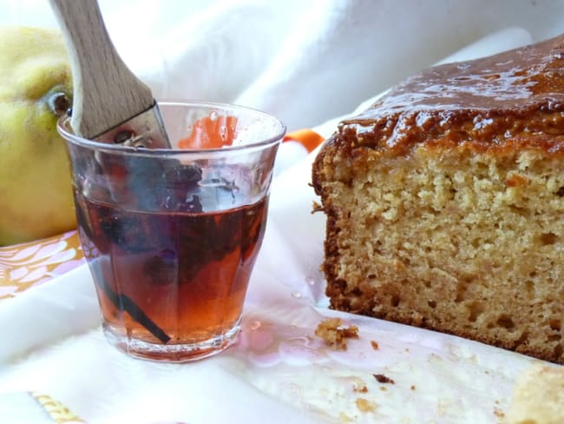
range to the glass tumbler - 31.0 centimetres.
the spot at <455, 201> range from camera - 34.2 centimetres.
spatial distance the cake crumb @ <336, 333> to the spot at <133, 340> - 6.7 centimetres.
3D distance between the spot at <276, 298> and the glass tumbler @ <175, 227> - 6.6 centimetres.
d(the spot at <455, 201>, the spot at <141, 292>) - 10.9 centimetres.
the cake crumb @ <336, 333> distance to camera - 33.8 centimetres.
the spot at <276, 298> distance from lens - 36.2 centimetres.
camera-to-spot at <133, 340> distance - 32.5 centimetres.
